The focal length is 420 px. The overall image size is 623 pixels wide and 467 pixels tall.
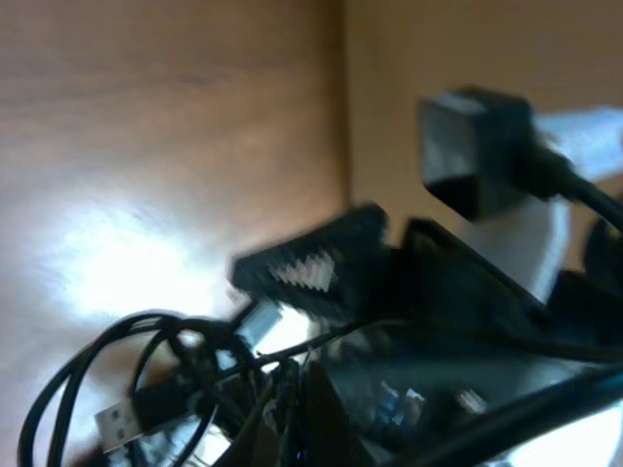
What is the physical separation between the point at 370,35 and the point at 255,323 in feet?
1.806

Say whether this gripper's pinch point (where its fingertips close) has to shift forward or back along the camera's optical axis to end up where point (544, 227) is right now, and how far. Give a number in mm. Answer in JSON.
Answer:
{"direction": "forward", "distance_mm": 66}

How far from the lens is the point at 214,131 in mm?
515

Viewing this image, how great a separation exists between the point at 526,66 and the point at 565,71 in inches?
2.19

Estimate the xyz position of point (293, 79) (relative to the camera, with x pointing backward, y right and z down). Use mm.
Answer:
(-659, -27, -241)

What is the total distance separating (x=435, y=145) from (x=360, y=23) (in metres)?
0.697

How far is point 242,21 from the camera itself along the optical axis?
532mm

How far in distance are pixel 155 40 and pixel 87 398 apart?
0.360m

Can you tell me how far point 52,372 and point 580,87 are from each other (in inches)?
30.43

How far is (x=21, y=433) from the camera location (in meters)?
0.351

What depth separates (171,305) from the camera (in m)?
0.492

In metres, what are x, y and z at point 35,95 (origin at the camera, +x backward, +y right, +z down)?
(-0.327, -0.217, -0.109)

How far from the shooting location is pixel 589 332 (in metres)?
0.177

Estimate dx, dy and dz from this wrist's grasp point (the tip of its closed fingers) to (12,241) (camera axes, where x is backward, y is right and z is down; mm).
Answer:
(-232, -233, -27)

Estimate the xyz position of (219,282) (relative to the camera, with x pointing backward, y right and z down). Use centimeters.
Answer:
(-56.5, -12.3, 6.5)

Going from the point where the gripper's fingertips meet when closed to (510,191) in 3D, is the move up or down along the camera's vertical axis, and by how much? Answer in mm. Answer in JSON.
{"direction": "up", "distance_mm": 49}

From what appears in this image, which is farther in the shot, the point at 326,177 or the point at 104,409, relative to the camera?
the point at 326,177

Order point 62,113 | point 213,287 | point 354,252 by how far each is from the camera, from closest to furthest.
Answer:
point 354,252
point 62,113
point 213,287

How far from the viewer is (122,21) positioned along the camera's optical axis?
1.264ft

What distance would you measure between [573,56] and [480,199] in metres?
0.631

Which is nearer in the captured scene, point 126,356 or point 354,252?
point 354,252

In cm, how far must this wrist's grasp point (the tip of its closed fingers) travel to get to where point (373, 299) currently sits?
12.5

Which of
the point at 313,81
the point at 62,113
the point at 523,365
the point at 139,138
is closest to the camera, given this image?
the point at 523,365

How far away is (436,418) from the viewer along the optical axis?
132mm

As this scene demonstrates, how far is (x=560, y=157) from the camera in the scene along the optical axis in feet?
0.480

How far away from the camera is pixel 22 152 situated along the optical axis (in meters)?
0.325

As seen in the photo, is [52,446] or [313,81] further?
[313,81]
